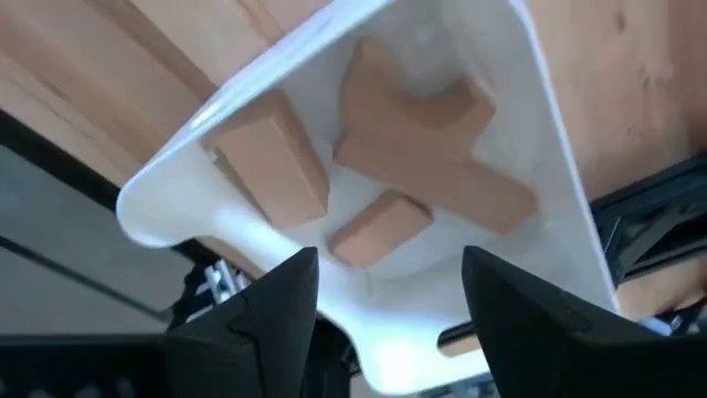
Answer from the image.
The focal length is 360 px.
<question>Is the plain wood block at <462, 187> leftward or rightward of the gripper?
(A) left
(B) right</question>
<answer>B</answer>
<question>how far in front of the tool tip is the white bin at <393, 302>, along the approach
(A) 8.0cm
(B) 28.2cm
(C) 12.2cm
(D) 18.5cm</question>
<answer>C</answer>
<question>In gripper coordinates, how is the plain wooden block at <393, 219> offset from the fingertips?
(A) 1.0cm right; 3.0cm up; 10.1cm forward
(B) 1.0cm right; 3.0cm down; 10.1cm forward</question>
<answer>B</answer>
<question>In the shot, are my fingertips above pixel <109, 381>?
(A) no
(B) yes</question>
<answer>B</answer>
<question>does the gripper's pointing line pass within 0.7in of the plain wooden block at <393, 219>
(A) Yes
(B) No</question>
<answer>B</answer>
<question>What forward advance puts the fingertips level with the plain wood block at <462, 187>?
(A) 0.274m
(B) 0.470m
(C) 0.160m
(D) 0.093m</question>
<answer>D</answer>
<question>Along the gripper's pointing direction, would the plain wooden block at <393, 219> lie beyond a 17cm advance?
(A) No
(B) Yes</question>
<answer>A</answer>
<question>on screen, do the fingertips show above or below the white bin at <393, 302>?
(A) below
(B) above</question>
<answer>B</answer>
